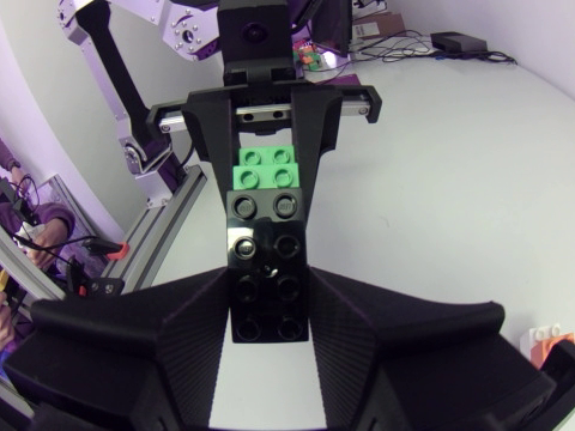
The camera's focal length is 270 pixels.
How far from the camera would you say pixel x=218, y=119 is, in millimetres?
136
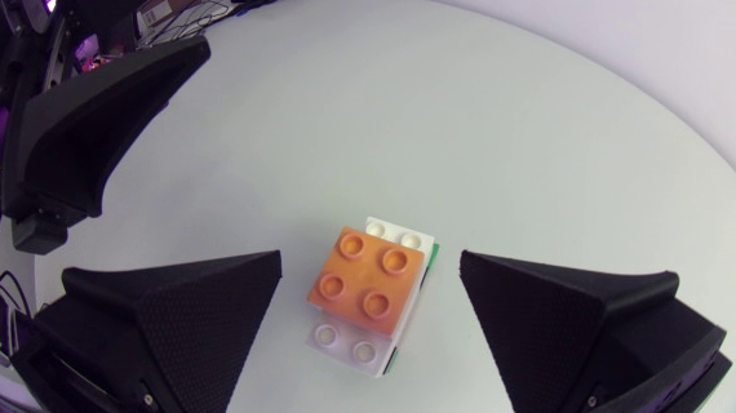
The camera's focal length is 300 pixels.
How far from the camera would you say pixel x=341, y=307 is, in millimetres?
129
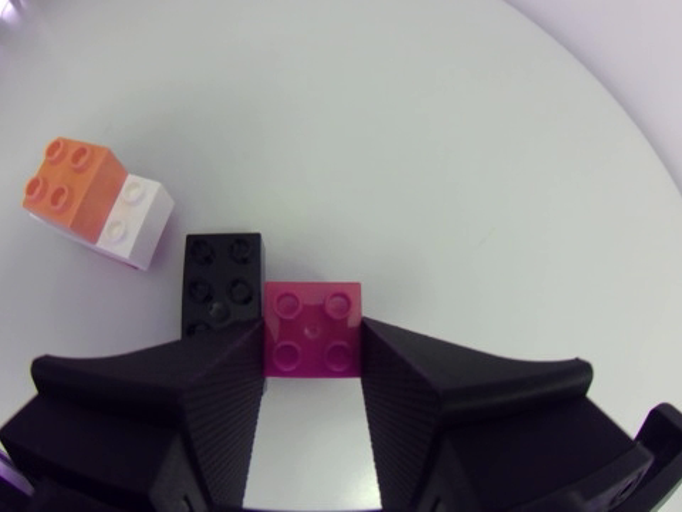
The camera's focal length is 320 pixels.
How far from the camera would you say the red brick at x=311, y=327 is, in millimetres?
104
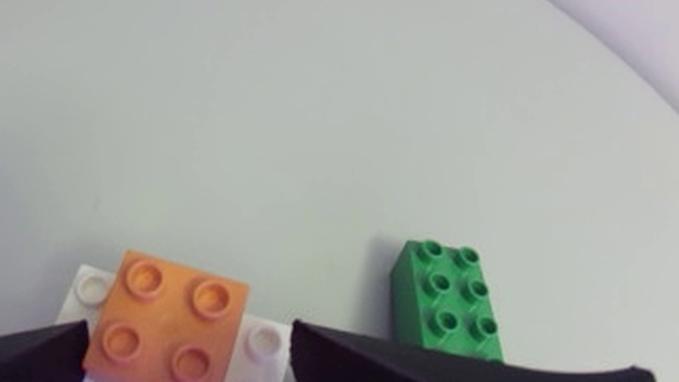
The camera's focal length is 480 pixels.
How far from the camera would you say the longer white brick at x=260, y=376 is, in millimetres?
118
